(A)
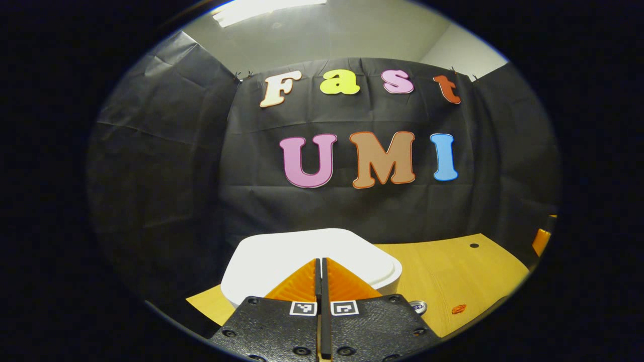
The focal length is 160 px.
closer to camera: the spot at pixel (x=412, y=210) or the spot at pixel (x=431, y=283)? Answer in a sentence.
Checking the spot at pixel (x=412, y=210) against the spot at pixel (x=431, y=283), the one with less depth is the spot at pixel (x=431, y=283).
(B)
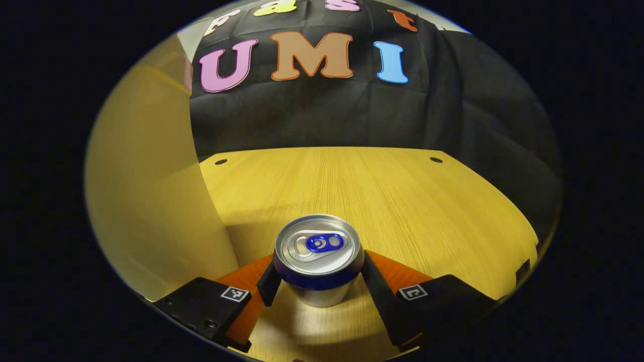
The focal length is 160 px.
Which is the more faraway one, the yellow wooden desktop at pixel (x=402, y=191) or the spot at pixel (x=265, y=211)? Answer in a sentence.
Of the yellow wooden desktop at pixel (x=402, y=191) and the spot at pixel (x=265, y=211), the one farther from the camera is the yellow wooden desktop at pixel (x=402, y=191).
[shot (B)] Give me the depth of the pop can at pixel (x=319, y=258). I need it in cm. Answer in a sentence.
The pop can at pixel (x=319, y=258) is at a depth of 9.1 centimeters.
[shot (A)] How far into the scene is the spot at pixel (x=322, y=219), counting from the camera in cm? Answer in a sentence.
The distance from the camera to the spot at pixel (x=322, y=219) comes out to 79.5 centimeters.
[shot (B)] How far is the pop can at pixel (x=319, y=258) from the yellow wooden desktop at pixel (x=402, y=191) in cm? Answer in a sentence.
Between the pop can at pixel (x=319, y=258) and the yellow wooden desktop at pixel (x=402, y=191), the distance is 29.4 centimeters.
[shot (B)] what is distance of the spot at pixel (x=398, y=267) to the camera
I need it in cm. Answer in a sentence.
Measured from the camera, the spot at pixel (x=398, y=267) is 9.8 centimeters away.
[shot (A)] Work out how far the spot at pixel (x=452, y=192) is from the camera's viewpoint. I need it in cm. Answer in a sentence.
The depth at the spot at pixel (x=452, y=192) is 61.6 centimeters.
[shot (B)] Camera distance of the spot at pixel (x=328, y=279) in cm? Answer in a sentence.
The z-distance from the camera to the spot at pixel (x=328, y=279) is 8.3 centimeters.
